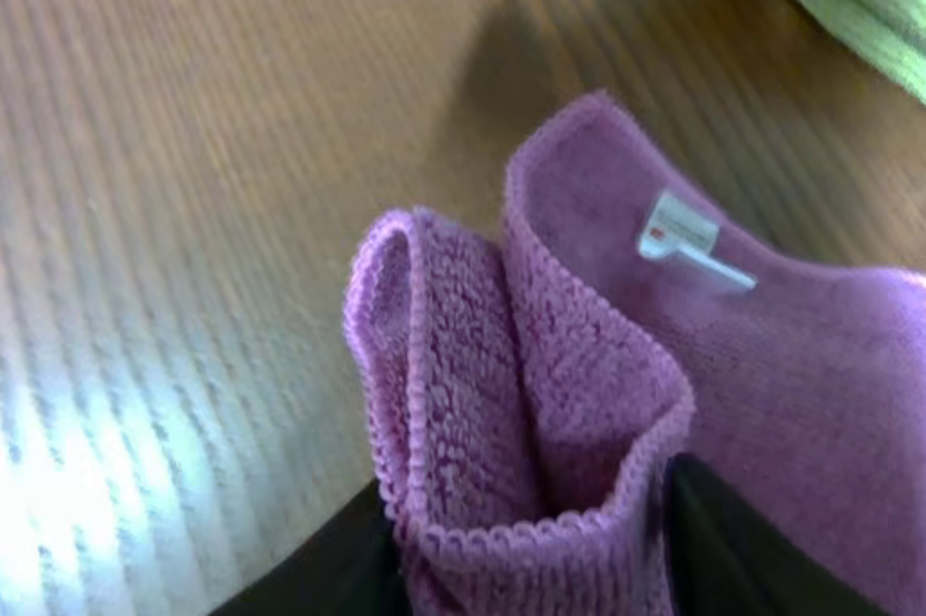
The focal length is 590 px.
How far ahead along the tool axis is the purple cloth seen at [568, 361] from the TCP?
1.7 centimeters forward.
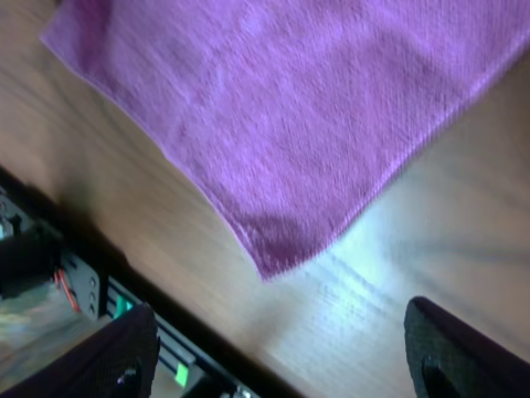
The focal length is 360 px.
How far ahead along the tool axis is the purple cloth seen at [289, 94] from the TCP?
16.9 centimeters forward.
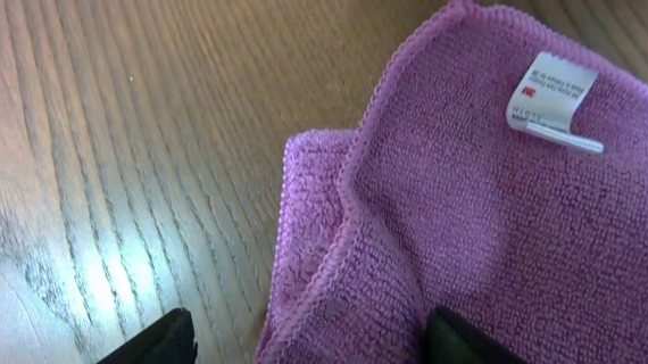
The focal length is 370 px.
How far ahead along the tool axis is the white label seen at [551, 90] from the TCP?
4.5 centimeters forward.
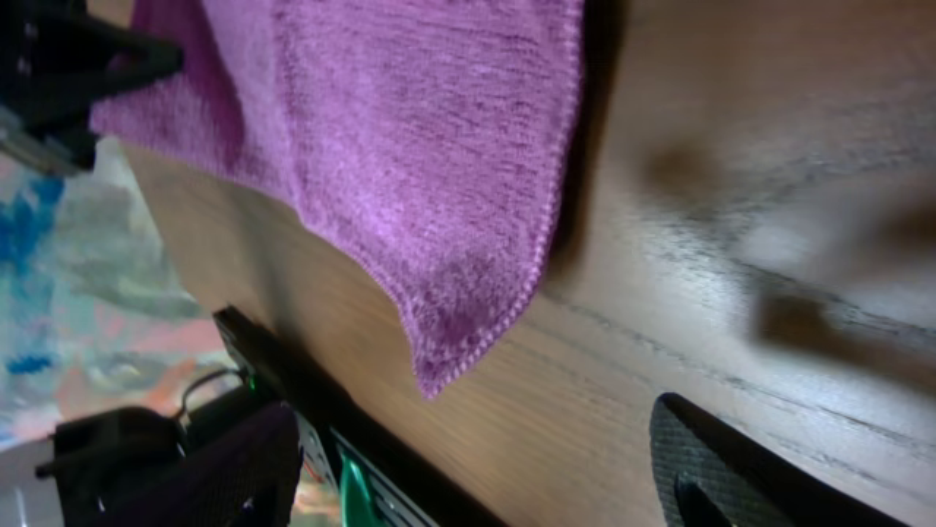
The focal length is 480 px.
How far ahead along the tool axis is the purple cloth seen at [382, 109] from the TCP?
10.2 centimeters forward.
